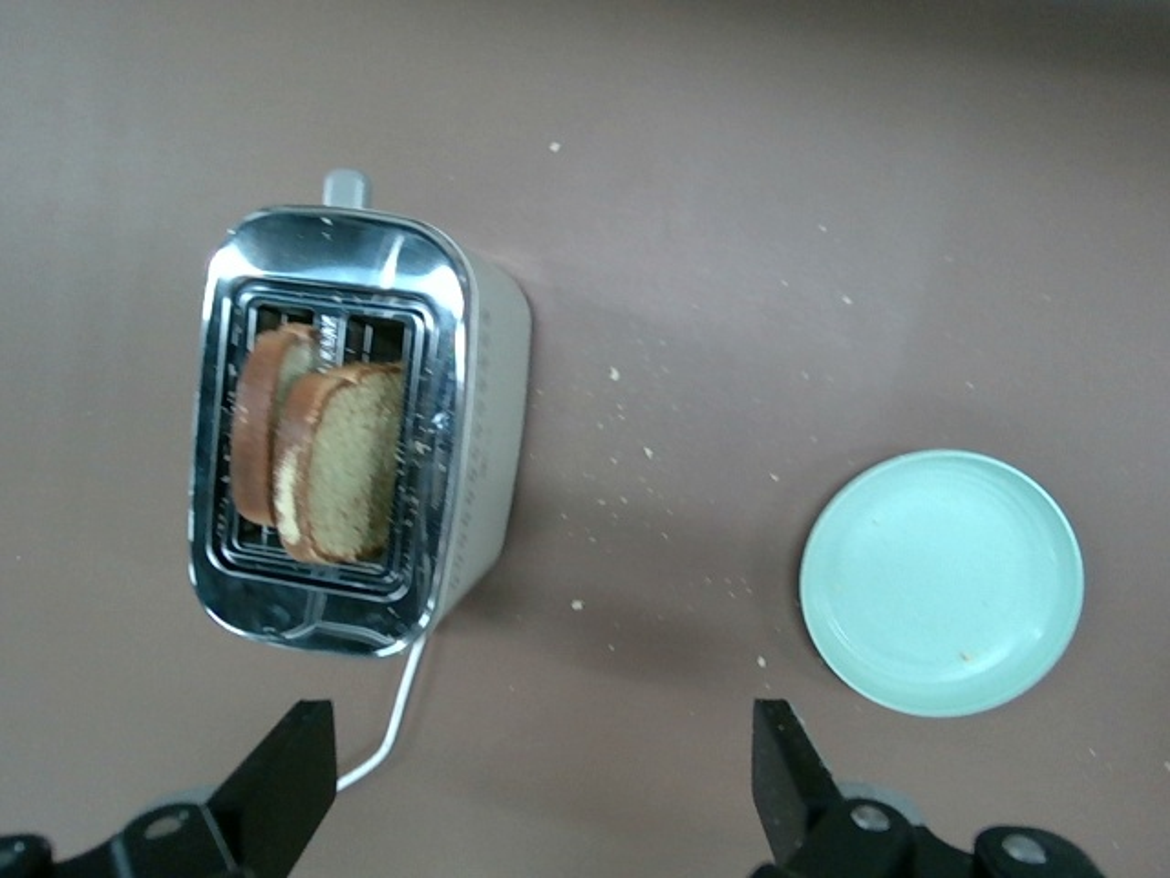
### I'm wondering whether the mint-green plate is less wide than 30 cm. Return a boolean.
true

### If you measured from the camera, would the mint-green plate or the bread slice at [339, 428] be closer? Answer in a sentence.
Of the mint-green plate and the bread slice at [339, 428], the camera is closer to the bread slice.

### How far apart are the mint-green plate at [940, 571] and the bread slice at [339, 428] in real space, point to point? Answer in a sentence.
The straight-line distance between the mint-green plate at [940, 571] and the bread slice at [339, 428] is 44 cm.

